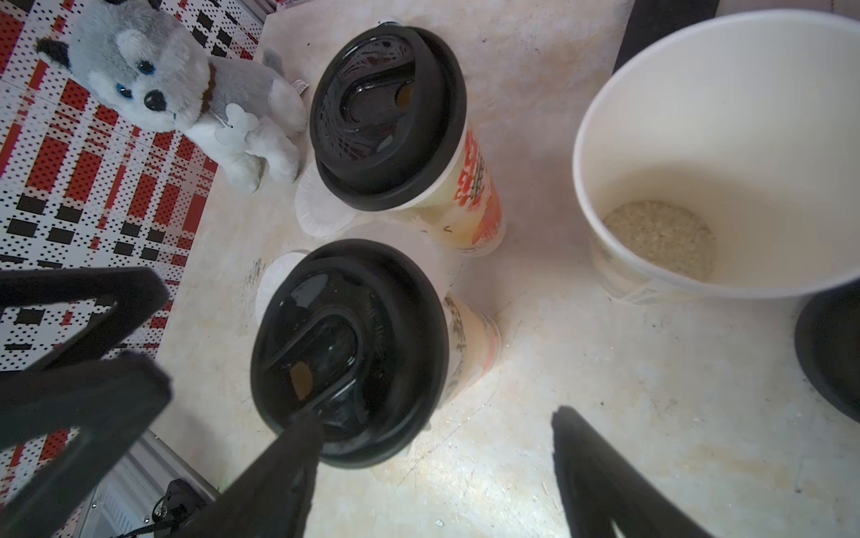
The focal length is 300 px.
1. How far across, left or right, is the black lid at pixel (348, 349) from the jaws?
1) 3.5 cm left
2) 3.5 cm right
1
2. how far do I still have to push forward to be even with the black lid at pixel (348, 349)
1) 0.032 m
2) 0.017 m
1
